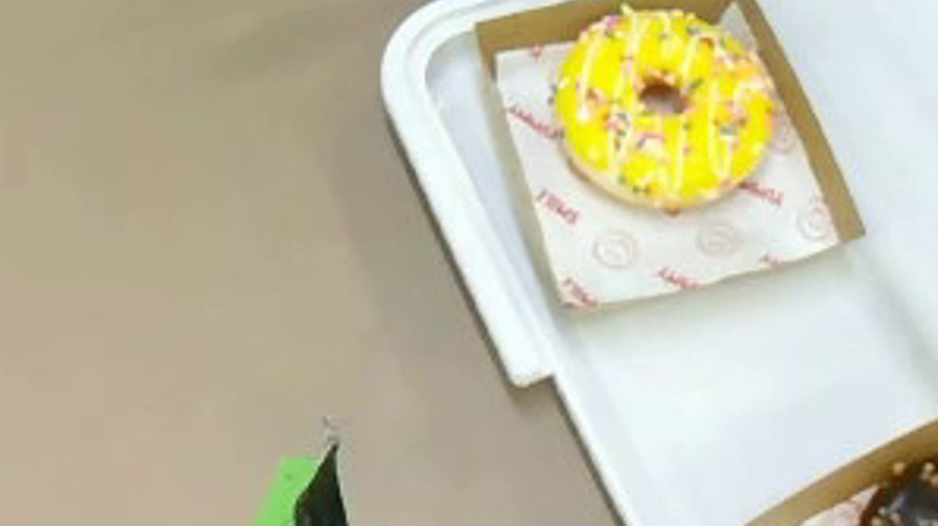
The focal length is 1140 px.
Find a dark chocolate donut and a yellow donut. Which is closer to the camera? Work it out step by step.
Dark chocolate donut: pixel (917, 514), depth: about 38.8 cm
Yellow donut: pixel (665, 105), depth: about 47.9 cm
Compare the depths: 38.8 < 47.9
Closer: dark chocolate donut
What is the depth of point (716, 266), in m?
0.462
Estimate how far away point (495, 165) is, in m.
0.476
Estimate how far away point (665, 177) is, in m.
0.462
